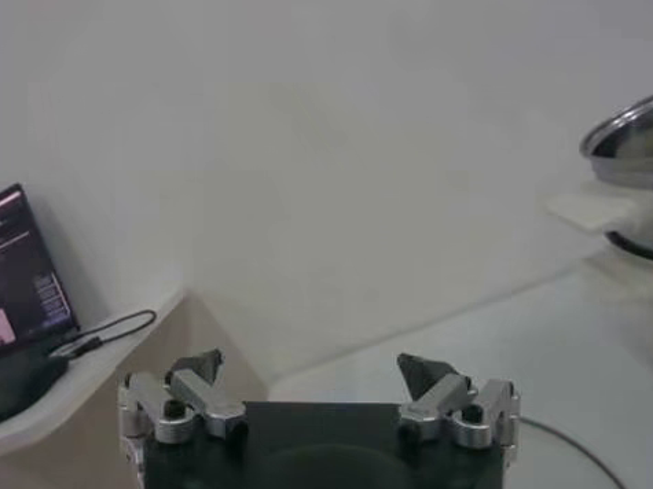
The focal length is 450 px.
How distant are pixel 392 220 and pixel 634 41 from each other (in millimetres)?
360

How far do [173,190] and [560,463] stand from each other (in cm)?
57.4

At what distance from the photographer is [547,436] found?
0.41m

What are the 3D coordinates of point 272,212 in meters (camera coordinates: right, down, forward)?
(-0.080, -0.047, 0.663)

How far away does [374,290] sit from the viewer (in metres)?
0.68

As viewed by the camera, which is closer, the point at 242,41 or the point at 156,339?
the point at 242,41

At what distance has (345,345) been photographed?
2.303 feet

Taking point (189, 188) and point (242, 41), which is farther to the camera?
point (189, 188)

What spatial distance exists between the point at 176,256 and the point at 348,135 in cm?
32.0

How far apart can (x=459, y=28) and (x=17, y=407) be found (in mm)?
668

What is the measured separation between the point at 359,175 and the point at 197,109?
251mm

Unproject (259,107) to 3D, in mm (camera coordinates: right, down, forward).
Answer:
(-96, -191, 631)

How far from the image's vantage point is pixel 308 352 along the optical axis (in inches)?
27.95

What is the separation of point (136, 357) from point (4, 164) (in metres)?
0.38

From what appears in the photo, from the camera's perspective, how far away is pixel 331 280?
68.0cm

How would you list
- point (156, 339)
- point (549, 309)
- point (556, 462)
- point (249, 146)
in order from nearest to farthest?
point (556, 462) < point (549, 309) < point (249, 146) < point (156, 339)

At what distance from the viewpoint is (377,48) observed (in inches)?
23.66

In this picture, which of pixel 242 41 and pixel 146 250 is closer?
pixel 242 41

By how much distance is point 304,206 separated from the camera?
65.8 cm

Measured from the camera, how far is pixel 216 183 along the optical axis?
0.66 meters

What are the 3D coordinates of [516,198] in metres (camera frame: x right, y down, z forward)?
(0.255, -0.062, 0.631)

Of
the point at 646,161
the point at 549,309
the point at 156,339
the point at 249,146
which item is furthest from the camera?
the point at 156,339

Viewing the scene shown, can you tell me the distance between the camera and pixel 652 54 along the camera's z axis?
1.896 feet
